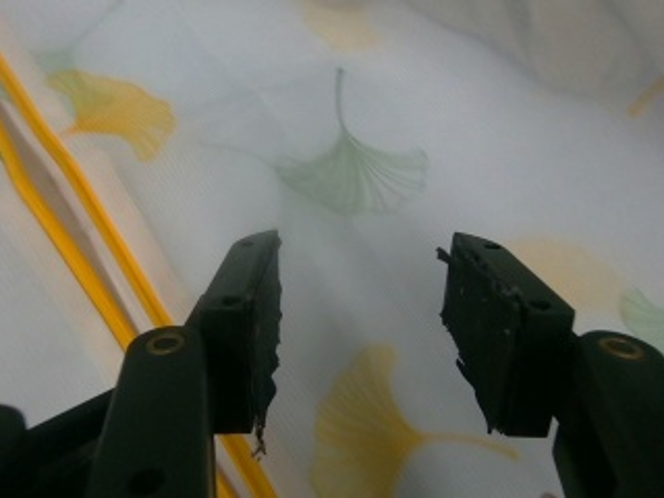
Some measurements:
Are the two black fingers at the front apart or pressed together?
Apart, with a gap between them
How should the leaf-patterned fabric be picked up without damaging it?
Take hold of a loose fold gently and lift it slowly so it doesn't snag or tear.
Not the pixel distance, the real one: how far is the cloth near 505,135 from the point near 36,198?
6.8 inches.
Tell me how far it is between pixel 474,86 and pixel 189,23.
4.7 inches.
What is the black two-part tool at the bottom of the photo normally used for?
Grasping and holding objects
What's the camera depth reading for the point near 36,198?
5.8 inches.
